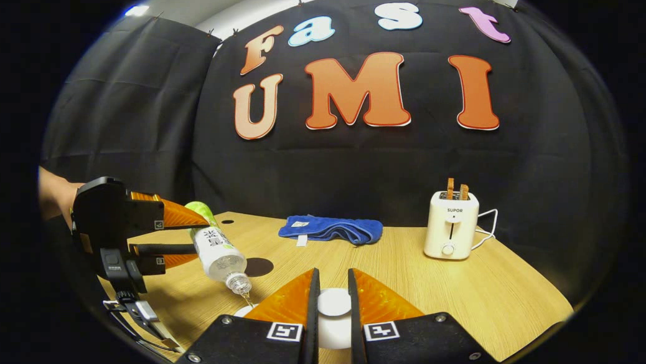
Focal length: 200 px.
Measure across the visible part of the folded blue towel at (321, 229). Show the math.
Actual size ≈ 31.7 cm
Opposite edges: (279, 229), (383, 229)
Size in the image = 383 - 279 = 104 px
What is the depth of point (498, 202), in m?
0.412
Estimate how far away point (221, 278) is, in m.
0.171
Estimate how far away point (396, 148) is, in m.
0.530
